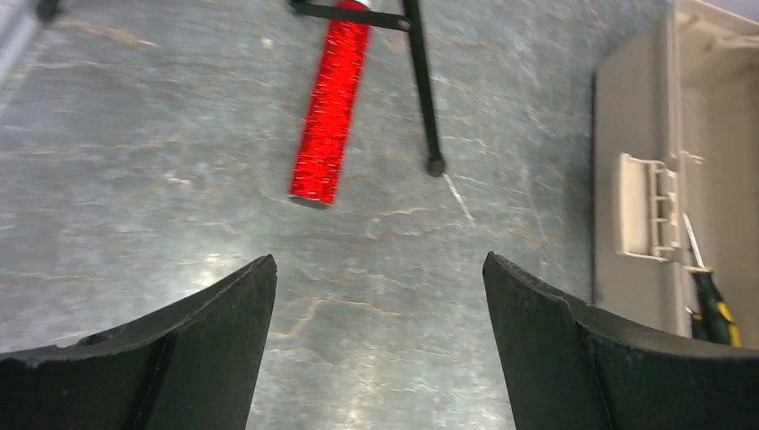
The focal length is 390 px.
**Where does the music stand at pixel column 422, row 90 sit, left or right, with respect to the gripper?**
right

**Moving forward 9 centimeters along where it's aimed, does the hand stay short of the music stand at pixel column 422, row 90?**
yes

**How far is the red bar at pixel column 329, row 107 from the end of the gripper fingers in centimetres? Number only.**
21.7

